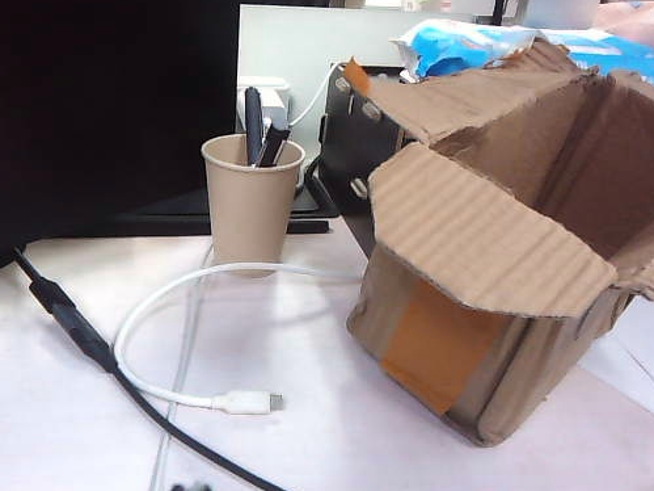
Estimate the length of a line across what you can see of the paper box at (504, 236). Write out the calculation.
Physical size ≈ 22.3 cm
Edge pixels: (504, 67), (504, 439)
Size in the image = 439 - 67 = 372 px
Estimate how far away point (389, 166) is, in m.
0.260
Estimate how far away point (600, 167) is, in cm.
39.9
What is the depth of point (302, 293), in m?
0.440
